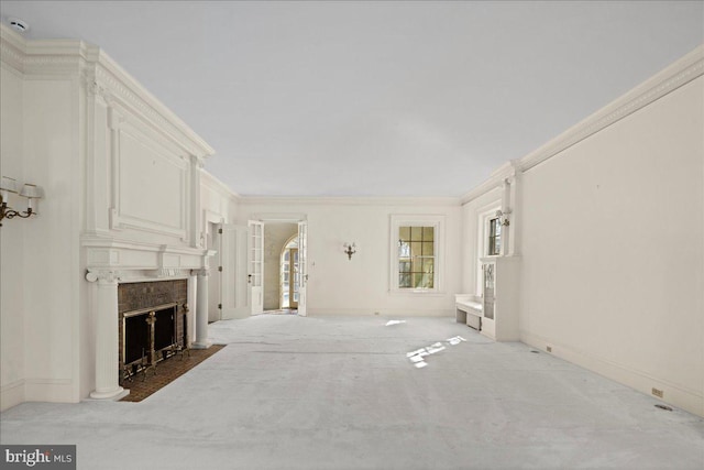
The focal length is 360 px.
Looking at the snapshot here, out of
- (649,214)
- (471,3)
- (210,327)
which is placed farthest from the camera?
(210,327)

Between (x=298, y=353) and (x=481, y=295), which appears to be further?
(x=481, y=295)

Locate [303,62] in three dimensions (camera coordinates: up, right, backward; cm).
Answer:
(134, -38, -276)

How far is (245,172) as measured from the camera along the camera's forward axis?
5.96 meters

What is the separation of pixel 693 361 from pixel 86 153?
514cm

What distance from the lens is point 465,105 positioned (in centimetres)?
342

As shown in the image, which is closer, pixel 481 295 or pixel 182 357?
pixel 182 357

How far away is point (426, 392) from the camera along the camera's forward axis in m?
3.28

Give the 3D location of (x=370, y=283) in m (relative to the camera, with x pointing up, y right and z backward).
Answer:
(-1.13, 0.42, -8.29)

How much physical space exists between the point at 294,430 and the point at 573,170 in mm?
4177

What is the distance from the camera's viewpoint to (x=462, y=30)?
7.78 ft

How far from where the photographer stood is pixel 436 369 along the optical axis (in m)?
4.01

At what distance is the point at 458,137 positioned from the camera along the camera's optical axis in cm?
426

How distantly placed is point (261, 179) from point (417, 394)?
465 centimetres

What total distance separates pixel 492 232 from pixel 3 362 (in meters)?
6.99

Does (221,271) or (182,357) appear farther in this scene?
(221,271)

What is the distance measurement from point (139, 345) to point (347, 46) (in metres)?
3.52

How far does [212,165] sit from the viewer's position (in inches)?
226

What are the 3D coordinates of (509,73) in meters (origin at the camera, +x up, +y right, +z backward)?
(1.31, 1.28, -2.88)

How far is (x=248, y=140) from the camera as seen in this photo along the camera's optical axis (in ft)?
14.7

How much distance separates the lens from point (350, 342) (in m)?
5.33

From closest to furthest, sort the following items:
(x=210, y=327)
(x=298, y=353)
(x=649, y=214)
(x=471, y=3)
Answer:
(x=471, y=3)
(x=649, y=214)
(x=298, y=353)
(x=210, y=327)

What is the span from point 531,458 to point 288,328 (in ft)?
16.0
